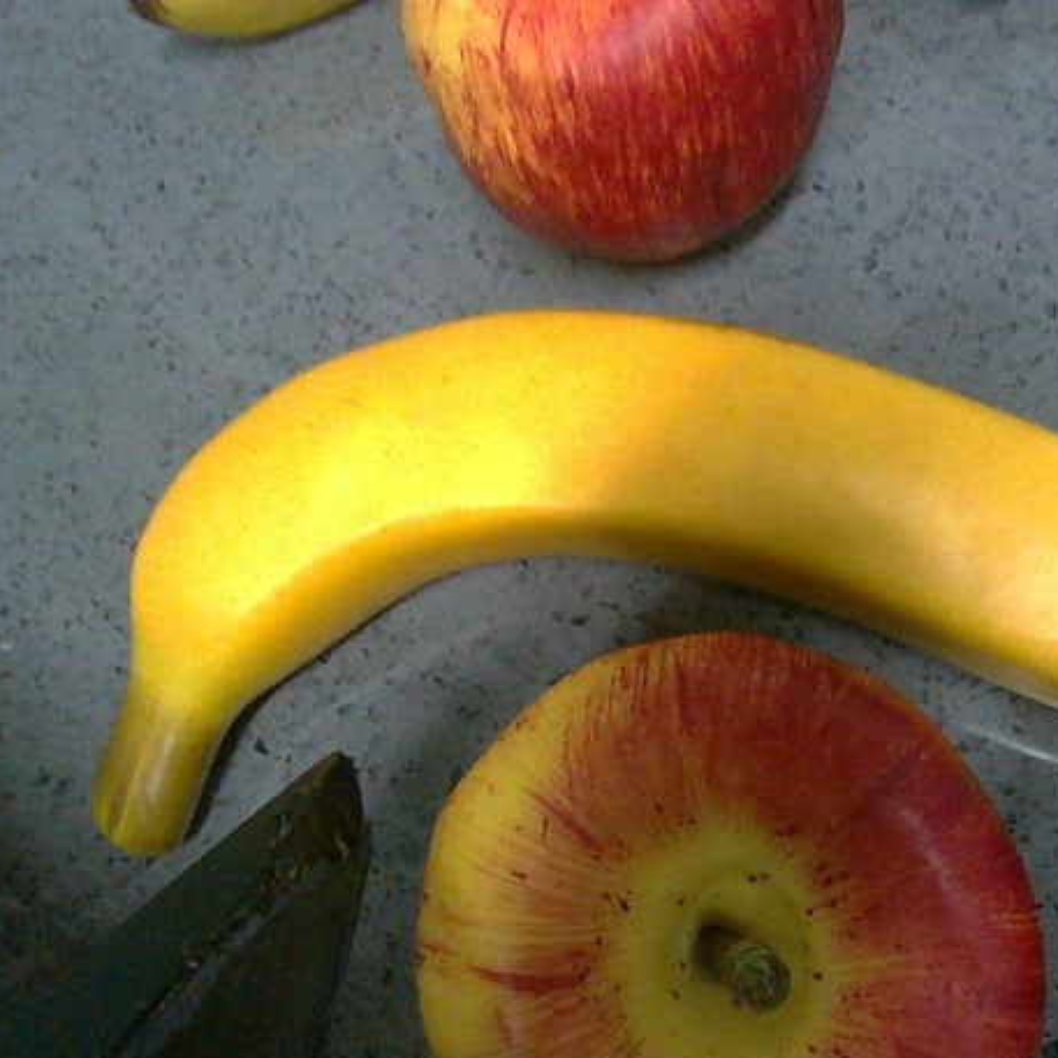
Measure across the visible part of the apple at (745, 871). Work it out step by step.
True span ≈ 6.0 cm
Edges: (427, 871), (1024, 871)
Span in the image = 1024 − 427 = 597 px
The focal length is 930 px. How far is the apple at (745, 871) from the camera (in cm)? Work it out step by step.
Distance = focal length × true span / span in the image = 930 × 6.0 / 597 = 9.3 cm
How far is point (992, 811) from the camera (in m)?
0.091
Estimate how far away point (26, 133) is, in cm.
22.1
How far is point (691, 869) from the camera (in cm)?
8.9
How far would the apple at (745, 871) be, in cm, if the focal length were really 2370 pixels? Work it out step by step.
Distance = focal length × true span / span in the image = 2370 × 6.0 / 597 = 23.8 cm
